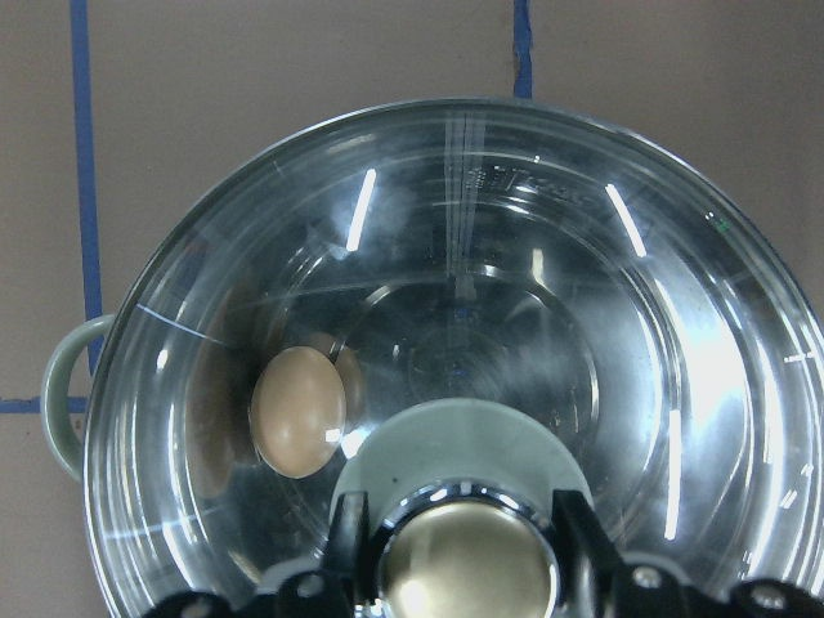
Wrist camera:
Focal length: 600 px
| viewer distance to the egg located at (x=299, y=398) | 26.0 cm. |
| vertical end effector jog to the lid located at (x=667, y=322) in wrist frame | 4.1 cm up. |
| fingers to the lid located at (x=667, y=322) forward along the approach axis | 10.2 cm. |
| the lid located at (x=667, y=322) lateral position vs fingertips | 9.6 cm to the right. |
| gripper lateral delta to the egg located at (x=299, y=398) | 6.2 cm to the left. |
